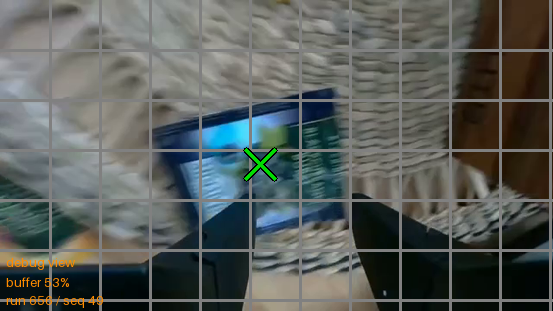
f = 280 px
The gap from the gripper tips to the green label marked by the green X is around 3.0 cm.
